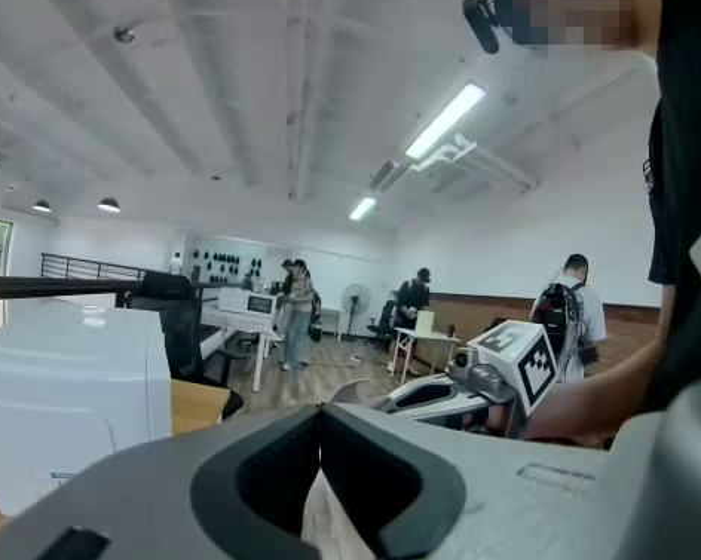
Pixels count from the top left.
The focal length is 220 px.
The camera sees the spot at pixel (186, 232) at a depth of 464 centimeters.
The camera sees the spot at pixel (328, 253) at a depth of 552 centimeters.
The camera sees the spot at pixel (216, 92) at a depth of 224 centimeters.
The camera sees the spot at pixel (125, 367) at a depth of 19 centimeters.
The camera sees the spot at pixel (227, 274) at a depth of 515 centimeters.
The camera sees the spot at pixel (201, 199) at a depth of 476 centimeters.
